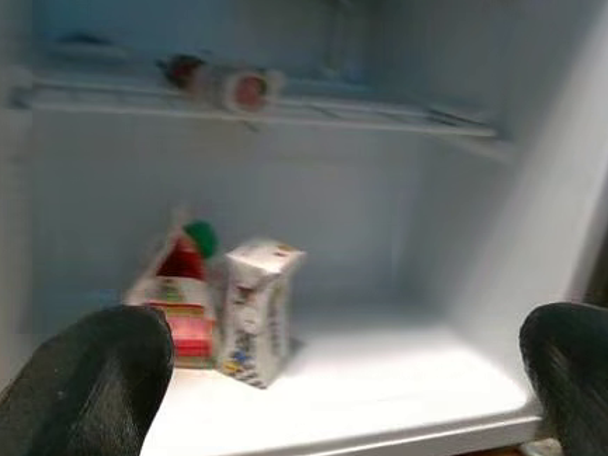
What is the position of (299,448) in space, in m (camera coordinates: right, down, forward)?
(-0.003, 0.144, 0.366)

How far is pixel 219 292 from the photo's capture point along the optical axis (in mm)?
404

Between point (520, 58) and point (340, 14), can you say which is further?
point (340, 14)

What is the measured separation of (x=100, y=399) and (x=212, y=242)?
0.360 metres

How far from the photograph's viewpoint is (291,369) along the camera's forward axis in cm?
43.8

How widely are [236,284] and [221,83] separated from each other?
0.433ft

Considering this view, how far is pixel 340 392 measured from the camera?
0.421m

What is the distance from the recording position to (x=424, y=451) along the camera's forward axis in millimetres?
396

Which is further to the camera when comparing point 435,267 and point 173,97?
point 435,267

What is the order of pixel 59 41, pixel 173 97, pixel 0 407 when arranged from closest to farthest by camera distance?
pixel 0 407, pixel 173 97, pixel 59 41

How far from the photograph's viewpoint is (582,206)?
0.389m

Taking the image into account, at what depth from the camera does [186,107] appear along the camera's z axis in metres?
0.369

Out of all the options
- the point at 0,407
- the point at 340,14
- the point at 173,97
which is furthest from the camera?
the point at 340,14

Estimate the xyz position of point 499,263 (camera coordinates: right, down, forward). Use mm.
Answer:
(157, 29, 460)

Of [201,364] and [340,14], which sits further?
[340,14]

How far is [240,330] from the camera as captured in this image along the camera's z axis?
1.313 feet

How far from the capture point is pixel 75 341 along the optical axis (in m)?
0.078

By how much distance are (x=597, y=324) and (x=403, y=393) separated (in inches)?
14.36

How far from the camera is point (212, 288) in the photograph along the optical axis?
1.334ft

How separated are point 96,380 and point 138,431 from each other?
0.020 m

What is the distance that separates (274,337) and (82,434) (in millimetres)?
356

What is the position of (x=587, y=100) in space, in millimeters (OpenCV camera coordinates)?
(189, -85, 386)

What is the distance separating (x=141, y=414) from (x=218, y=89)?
0.310m
